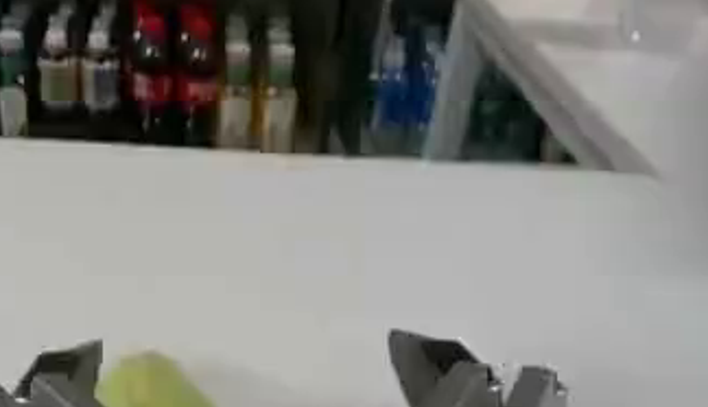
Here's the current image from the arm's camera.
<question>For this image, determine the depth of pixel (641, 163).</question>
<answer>49.1 centimeters</answer>
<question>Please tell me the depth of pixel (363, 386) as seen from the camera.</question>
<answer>27.7 centimeters</answer>
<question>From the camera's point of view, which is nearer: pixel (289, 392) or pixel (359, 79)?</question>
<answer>Pixel (289, 392)</answer>
